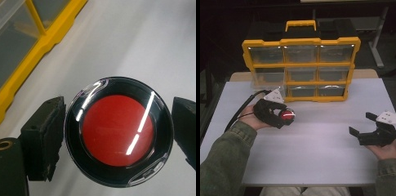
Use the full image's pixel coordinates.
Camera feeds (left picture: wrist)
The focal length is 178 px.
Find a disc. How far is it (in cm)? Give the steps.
Location: (117, 132)
Edge pixels: (64, 132), (172, 132)
Size in pixels = 172 - 64 = 108 px
Physical size ≈ 5.1 cm
Distance from the camera = focal length * physical size / size in pixels = 178 * 5.1 / 108 = 8.4 cm
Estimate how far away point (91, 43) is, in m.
0.29
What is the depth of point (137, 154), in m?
0.08
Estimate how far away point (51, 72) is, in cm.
27.1
